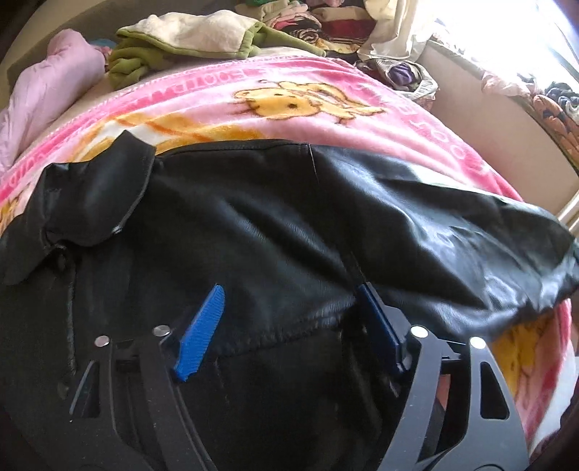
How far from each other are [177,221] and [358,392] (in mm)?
140

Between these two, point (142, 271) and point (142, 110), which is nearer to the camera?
point (142, 271)

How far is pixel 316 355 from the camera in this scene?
0.306 ft

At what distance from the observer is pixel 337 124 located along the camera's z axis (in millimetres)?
237

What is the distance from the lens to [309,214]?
0.449 ft

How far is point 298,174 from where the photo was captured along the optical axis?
150 millimetres

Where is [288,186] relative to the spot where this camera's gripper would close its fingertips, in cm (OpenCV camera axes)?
(0.0, -6.5, 1.7)

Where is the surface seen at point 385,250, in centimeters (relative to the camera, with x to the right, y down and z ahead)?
(5.5, 1.1, 11.8)

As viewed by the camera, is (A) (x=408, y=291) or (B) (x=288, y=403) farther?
(A) (x=408, y=291)

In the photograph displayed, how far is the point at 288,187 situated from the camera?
0.483ft

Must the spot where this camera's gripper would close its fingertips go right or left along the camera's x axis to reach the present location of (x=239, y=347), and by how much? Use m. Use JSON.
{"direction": "left", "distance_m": 0.023}

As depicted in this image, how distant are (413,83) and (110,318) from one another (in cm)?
151.9

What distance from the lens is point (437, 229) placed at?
135mm

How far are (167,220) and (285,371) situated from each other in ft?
0.372

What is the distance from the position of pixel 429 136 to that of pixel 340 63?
37.5 cm

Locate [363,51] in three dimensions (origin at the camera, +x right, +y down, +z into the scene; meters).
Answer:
(0.491, -1.184, 1.062)

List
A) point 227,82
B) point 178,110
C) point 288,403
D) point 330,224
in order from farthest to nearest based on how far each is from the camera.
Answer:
point 227,82, point 178,110, point 330,224, point 288,403

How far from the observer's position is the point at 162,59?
43.9cm

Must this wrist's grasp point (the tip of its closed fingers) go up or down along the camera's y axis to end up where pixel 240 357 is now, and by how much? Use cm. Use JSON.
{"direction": "down", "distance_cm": 2.6}

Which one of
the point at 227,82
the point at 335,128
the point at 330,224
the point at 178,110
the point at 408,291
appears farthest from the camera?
the point at 227,82

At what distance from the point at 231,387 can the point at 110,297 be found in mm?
96

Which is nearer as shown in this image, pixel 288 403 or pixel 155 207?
pixel 288 403

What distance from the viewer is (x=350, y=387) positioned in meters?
0.083

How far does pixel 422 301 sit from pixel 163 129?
0.303 meters

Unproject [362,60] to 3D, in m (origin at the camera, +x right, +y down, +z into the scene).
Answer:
(0.477, -1.100, 1.073)

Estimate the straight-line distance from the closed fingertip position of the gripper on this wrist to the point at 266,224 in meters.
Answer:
0.041

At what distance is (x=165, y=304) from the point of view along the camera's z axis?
0.347ft
